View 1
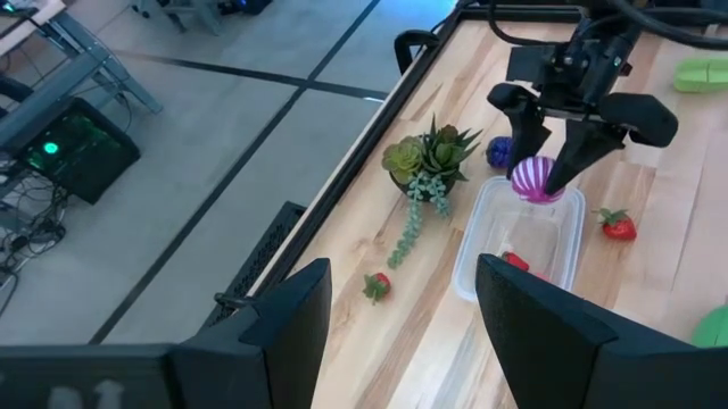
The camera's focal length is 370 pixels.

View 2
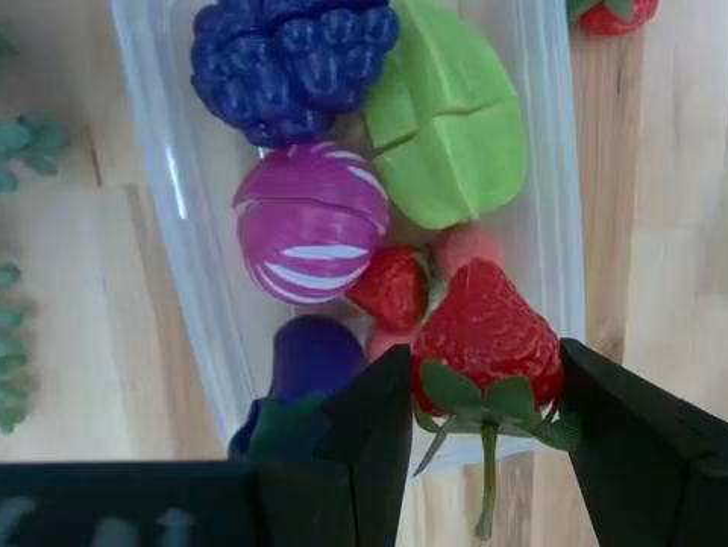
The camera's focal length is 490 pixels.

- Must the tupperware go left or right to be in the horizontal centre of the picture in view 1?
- left
